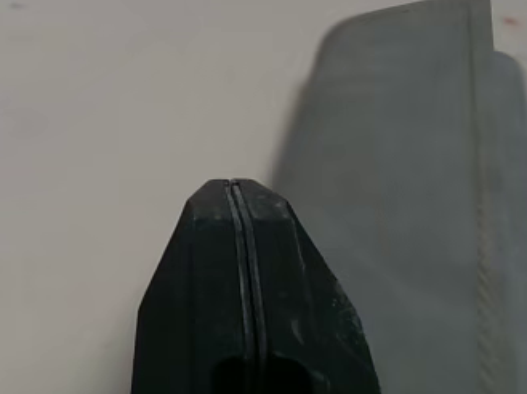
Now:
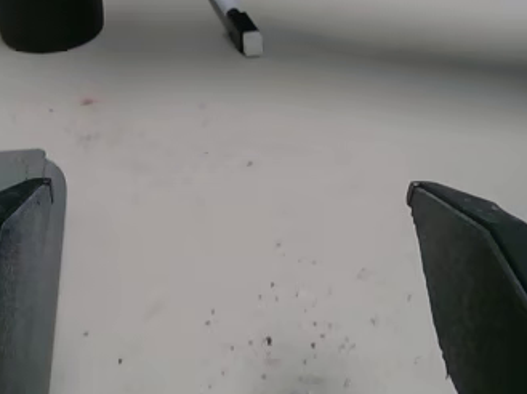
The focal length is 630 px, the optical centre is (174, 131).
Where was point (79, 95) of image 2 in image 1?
[496, 11]
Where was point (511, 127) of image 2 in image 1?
out of view
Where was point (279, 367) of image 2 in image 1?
out of view
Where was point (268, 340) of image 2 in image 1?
out of view
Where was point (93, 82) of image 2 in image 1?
[512, 2]
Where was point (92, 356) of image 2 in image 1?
out of view
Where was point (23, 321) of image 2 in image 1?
on the gripper
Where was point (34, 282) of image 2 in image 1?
on the gripper
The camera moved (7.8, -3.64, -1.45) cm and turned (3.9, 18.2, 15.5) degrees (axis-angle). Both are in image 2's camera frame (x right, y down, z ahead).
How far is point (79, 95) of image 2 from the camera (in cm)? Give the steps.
In image 1: (496, 11)
Lens distortion: small
Corrected for the turn = (496, 11) rotated by (-3.9, -18.2, -15.5) degrees = (240, 16)
Disparity in x = 240 - 79 = 161 px
Pixels from centre = 240 - 174 = 66 px
Depth = (focal length * move right - pixels from centre * move ahead) / disparity = (630 * 7.8 - 66 * (-1.45)) / 161 = (4914 - (-95.7)) / 161 = 5009.7 / 161 = 31.1 cm
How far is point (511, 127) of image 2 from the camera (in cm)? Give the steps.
In image 1: out of view, so can't triangulate
Estimated depth ≈ 26.7 cm
